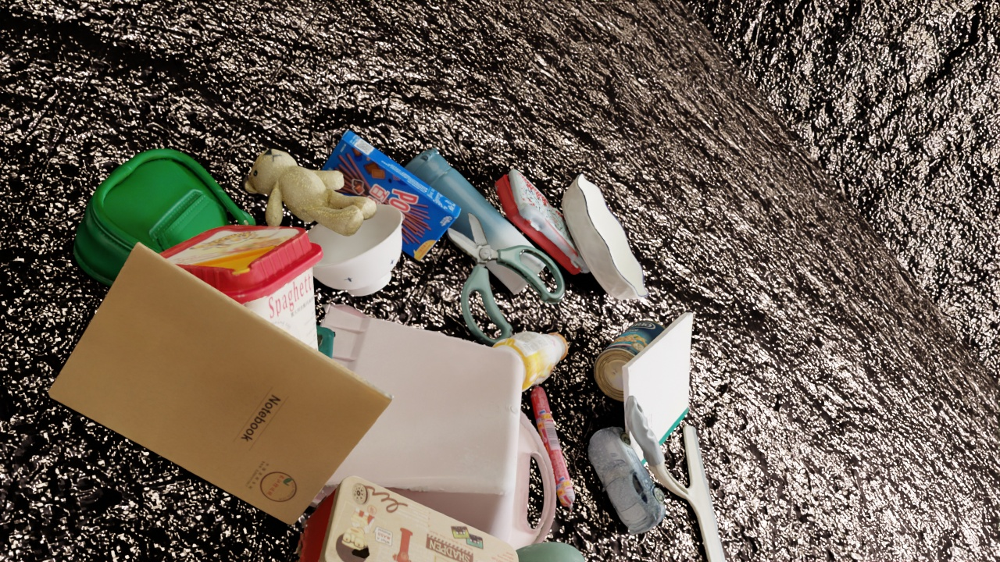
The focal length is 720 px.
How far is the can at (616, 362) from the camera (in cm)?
95.0
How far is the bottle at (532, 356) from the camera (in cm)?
83.4
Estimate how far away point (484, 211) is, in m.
0.895
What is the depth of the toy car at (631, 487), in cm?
80.8
